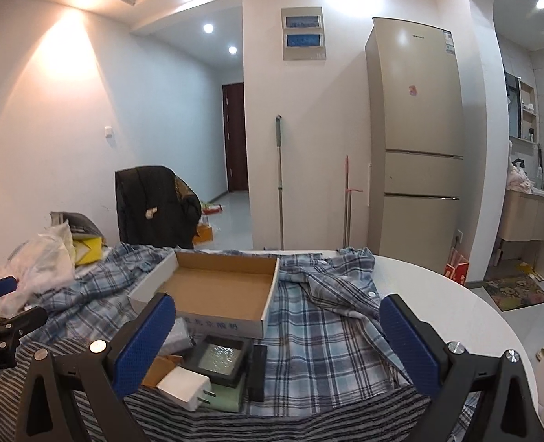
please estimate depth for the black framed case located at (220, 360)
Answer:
It's about 0.26 m away.
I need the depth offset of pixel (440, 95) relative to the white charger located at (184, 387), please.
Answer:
Something like 0.77 m.
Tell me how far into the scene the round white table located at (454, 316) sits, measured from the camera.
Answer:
About 0.31 m from the camera.
